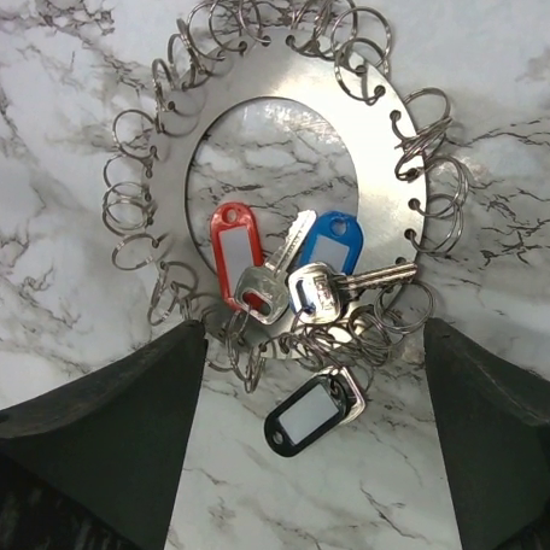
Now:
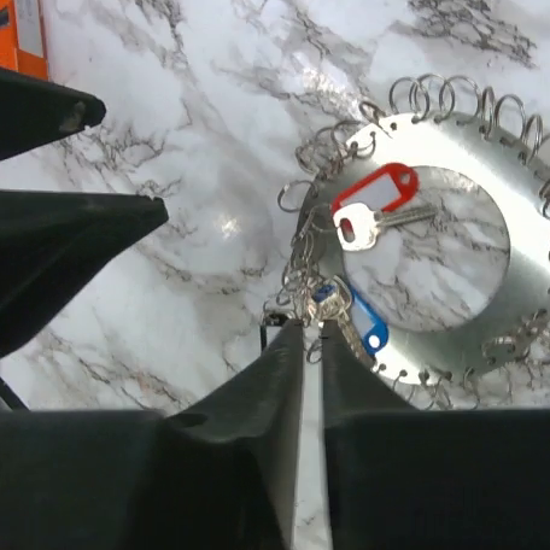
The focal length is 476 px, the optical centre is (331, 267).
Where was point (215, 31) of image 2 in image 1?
[39, 104]
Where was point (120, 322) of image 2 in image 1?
hidden
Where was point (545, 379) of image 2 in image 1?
hidden
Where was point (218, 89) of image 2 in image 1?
[59, 162]
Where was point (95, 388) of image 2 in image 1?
hidden
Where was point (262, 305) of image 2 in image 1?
hidden
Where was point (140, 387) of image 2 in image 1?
hidden
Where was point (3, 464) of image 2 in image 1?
on the gripper
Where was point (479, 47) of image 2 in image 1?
[282, 24]
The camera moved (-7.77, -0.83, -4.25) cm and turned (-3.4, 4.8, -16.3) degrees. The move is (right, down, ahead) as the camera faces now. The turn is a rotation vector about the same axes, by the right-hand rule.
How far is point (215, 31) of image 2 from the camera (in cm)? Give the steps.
In image 1: (39, 104)
Lens distortion: small
With the camera's turn undone = (39, 104) rotated by (3.4, -4.8, 16.3) degrees = (40, -26)
Parallax in x = 40 - 215 = -175 px
Pixels from centre = 40 - 331 = -291 px
Depth = (focal length * move right - pixels from centre * move ahead) / parallax = (476 * (-7.77) - (-291) * (-4.25)) / (-175) = (-3698.52 - 1236.75) / (-175) = -4935.27 / (-175) = 28.2 cm
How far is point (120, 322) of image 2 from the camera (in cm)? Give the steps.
In image 1: hidden, so can't triangulate
Estimated depth ≈ 31.7 cm
